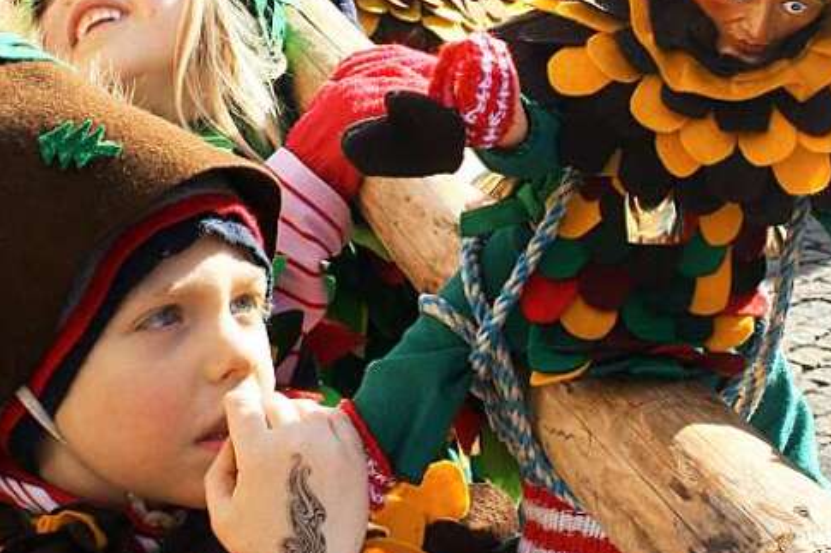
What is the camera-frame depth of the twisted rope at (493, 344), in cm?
187.3
